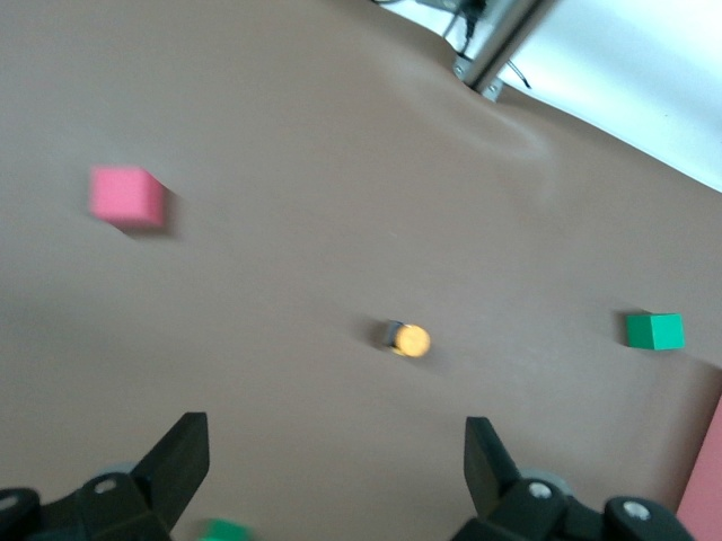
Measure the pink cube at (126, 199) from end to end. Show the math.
Actual span ≈ 7.6 cm
Opposite edges: (125, 227), (128, 167)
Apparent span = sqrt((128 - 125)^2 + (227 - 167)^2) = 60 px
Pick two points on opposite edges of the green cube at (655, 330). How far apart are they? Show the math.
Actual span ≈ 5.0 cm
Opposite edges: (655, 315), (656, 350)
Apparent span = sqrt((656 - 655)^2 + (350 - 315)^2) = 35 px
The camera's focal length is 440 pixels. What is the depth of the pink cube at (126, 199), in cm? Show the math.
Depth = focal length * actual span / apparent span = 440 * 7.6 / 60 = 55.7 cm
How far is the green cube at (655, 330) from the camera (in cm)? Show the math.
Depth = focal length * actual span / apparent span = 440 * 5.0 / 35 = 62.9 cm
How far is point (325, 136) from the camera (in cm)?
61.8
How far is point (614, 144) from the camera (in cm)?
68.1
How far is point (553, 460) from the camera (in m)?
0.63
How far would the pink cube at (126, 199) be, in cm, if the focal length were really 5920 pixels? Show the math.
Depth = focal length * actual span / apparent span = 5920 * 7.6 / 60 = 749.9 cm
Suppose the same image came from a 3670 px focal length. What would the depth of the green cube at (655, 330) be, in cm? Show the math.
Depth = focal length * actual span / apparent span = 3670 * 5.0 / 35 = 524.3 cm
